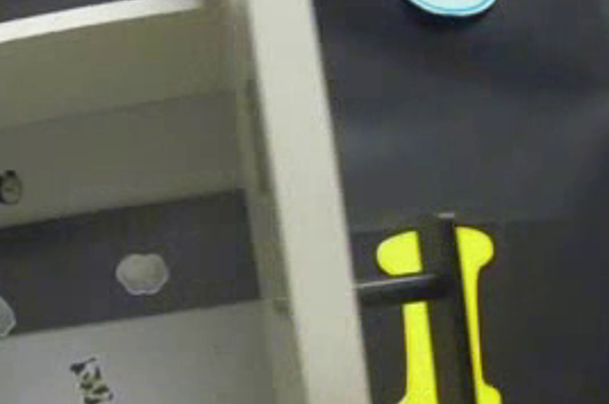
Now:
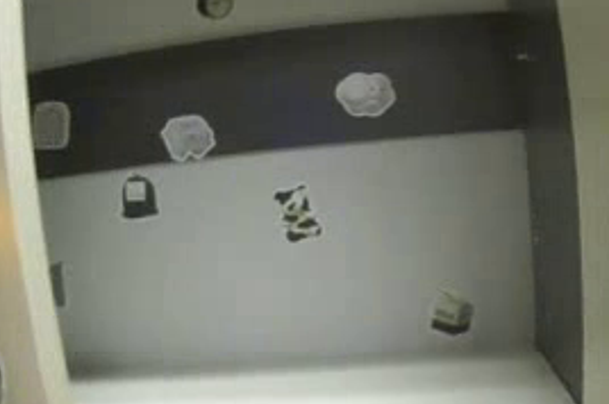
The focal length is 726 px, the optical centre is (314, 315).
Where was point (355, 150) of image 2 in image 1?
[137, 324]
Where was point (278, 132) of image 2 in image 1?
[70, 311]
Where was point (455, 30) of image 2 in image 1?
[217, 209]
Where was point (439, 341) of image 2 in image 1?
out of view
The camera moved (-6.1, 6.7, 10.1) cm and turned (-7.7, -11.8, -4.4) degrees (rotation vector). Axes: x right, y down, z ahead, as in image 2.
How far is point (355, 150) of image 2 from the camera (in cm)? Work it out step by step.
Same point in image 1: (137, 324)
Lens distortion: too large to triangulate
Depth: about 61.5 cm
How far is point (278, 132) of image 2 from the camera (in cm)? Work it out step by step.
Same point in image 1: (70, 311)
Lens distortion: too large to triangulate
Depth: about 62.1 cm
